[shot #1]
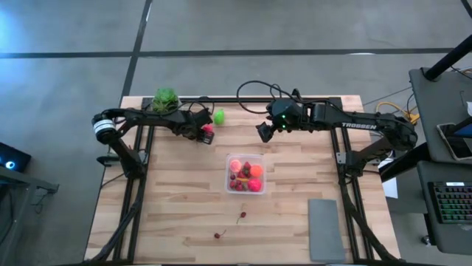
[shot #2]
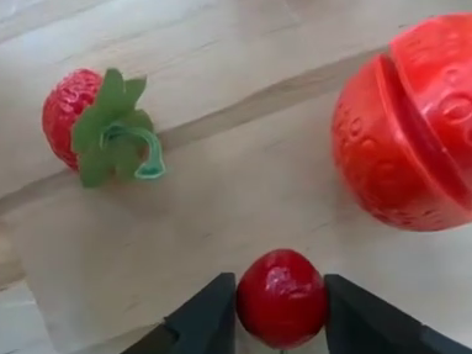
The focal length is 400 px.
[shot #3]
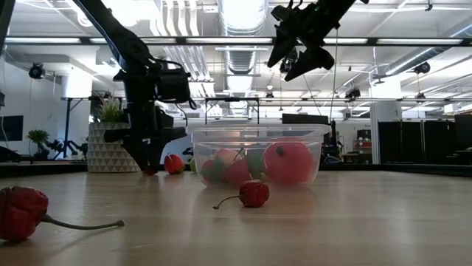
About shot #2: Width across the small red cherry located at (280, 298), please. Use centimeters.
Close to 2.2 centimeters.

